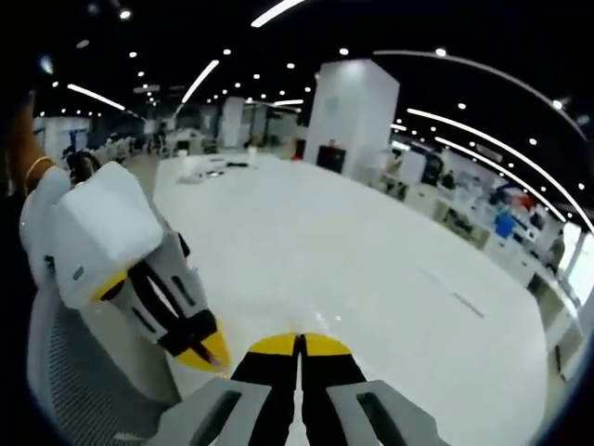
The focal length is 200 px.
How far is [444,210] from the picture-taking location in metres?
3.16

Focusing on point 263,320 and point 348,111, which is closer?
point 263,320

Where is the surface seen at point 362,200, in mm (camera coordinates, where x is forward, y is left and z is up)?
(886, -307, 173)

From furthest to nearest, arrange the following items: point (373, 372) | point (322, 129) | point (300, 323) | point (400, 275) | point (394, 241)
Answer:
point (322, 129)
point (394, 241)
point (400, 275)
point (300, 323)
point (373, 372)

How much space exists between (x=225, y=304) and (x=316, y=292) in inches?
6.14

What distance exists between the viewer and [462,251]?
624mm

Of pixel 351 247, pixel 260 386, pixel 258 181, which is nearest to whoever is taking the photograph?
pixel 260 386

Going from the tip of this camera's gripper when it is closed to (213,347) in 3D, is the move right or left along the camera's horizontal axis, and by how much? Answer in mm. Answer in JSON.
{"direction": "left", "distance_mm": 84}

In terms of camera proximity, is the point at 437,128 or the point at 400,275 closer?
the point at 400,275

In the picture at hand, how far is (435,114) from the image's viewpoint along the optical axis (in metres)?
3.02

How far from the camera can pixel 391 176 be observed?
7.236ft

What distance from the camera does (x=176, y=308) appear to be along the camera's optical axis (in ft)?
0.41

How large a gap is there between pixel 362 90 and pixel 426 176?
2.01m

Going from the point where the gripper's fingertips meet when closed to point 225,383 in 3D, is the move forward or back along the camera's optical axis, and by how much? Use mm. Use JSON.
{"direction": "back", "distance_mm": 79}

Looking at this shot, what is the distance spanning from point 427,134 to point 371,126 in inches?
122.32

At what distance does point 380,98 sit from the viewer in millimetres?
2127

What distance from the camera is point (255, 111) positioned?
4382mm

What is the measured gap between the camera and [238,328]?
0.24 m

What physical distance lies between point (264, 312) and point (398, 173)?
8.068 ft

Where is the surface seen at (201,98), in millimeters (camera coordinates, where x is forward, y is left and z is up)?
(3677, 2445, 3528)

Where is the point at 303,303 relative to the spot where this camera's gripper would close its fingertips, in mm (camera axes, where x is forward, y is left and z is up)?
(181, 1, -53)

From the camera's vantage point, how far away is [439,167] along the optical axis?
2.98 m

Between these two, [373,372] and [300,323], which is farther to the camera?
[300,323]

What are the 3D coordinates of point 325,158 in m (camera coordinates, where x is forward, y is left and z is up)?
(2.494, -0.375, 1.059)

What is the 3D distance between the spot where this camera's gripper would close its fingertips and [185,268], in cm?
9.8

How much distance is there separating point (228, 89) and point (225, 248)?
17.731 feet

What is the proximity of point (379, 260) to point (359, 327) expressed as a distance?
223mm
